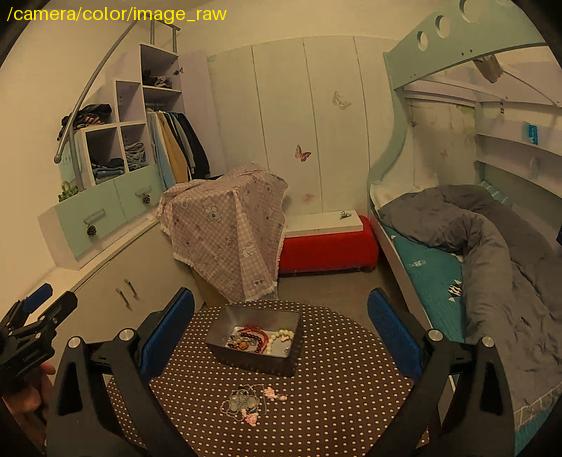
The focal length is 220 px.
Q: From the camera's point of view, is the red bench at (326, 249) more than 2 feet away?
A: Yes
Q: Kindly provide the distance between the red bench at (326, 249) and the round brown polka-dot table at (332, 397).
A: I get 4.2 feet.
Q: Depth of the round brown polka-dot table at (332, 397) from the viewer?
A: I'd estimate 0.8 feet.
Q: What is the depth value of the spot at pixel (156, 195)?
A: Somewhere near 3.7 feet.
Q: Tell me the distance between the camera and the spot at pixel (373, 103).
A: That's 4.3 feet.
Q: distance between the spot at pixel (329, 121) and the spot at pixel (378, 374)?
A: Somewhere around 5.2 feet.
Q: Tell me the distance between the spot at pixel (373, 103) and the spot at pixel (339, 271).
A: approx 4.3 feet
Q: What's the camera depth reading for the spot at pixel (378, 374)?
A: The spot at pixel (378, 374) sits about 0.8 feet away.
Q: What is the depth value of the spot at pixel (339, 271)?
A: Estimated at 5.3 feet.
